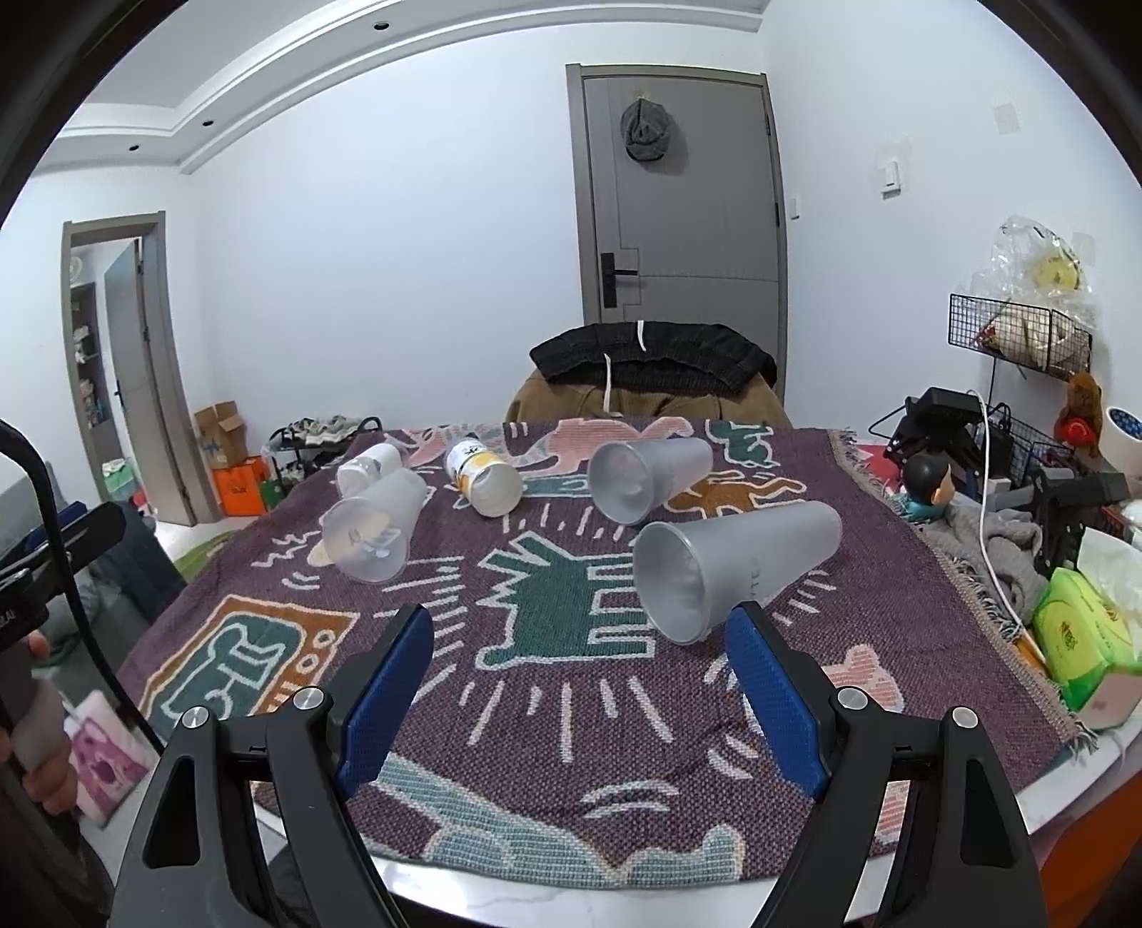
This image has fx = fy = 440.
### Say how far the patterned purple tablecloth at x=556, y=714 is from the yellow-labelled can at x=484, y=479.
0.272 m

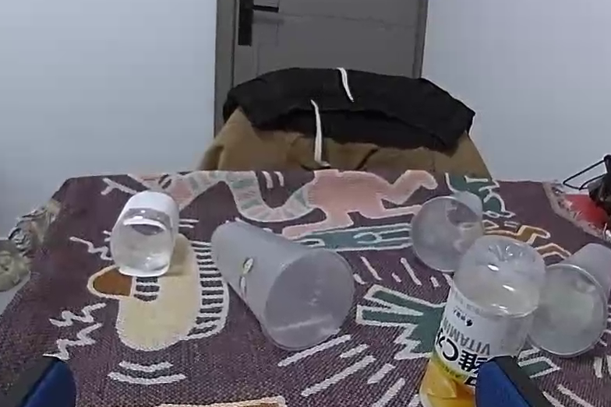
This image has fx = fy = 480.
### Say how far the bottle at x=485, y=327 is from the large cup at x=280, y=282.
0.151 m

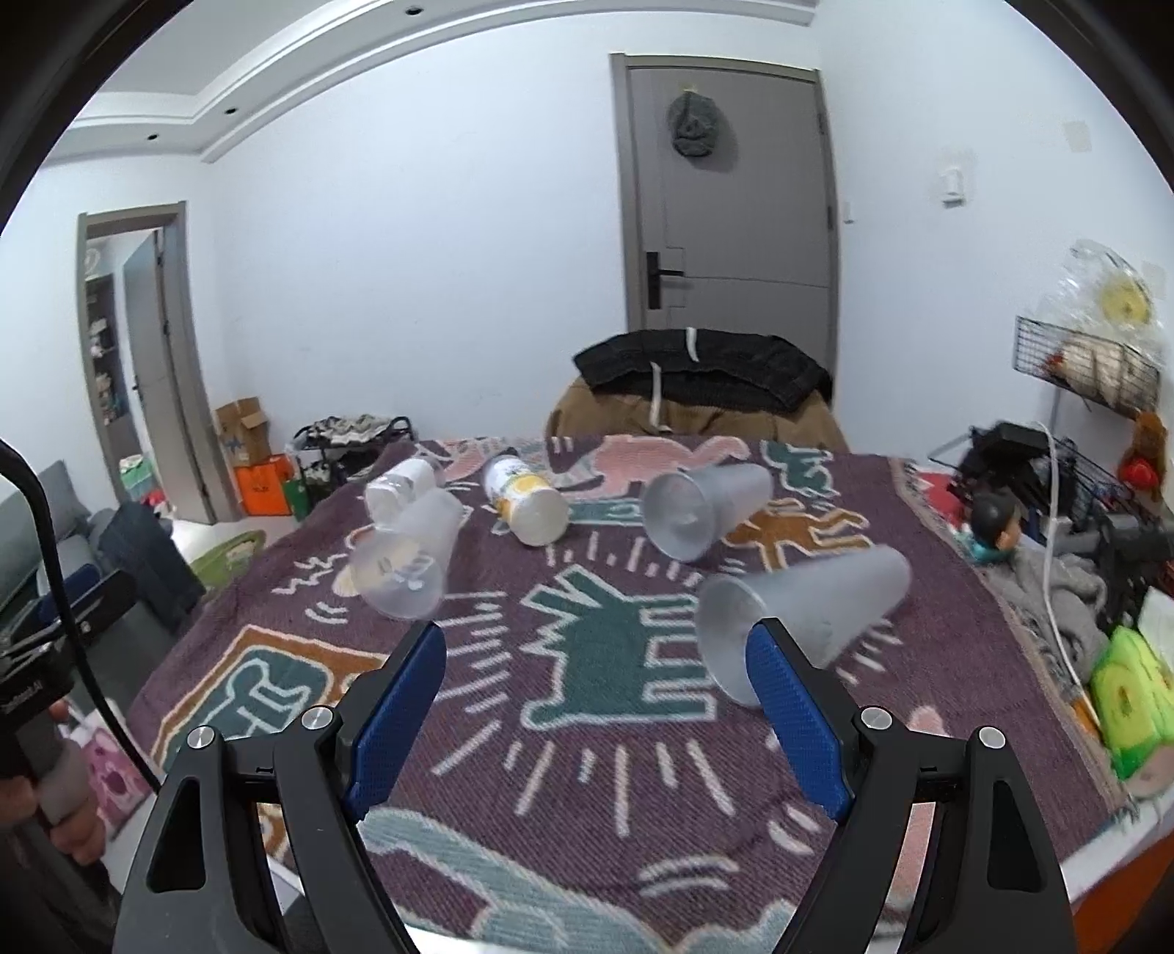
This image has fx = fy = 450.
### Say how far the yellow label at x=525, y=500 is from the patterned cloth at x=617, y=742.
0.248 m

